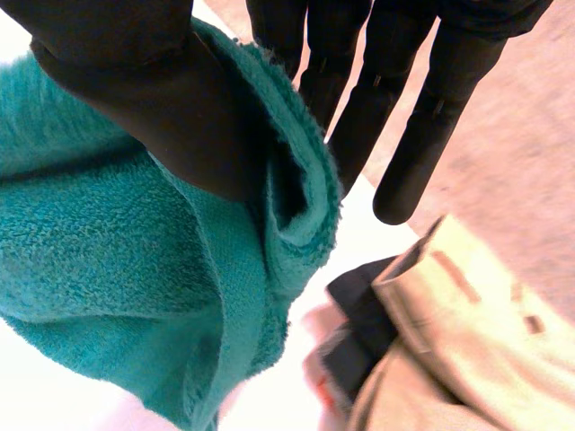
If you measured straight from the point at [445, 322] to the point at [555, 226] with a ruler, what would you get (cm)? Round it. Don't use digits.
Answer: Forty-seven centimetres
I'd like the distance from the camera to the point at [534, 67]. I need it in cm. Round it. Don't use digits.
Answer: Fifty-three centimetres
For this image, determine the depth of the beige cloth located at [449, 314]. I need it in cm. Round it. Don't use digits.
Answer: Twenty-four centimetres
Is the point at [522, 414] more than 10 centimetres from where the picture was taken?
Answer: Yep
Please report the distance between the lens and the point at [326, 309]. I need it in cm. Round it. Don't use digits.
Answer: Forty-five centimetres
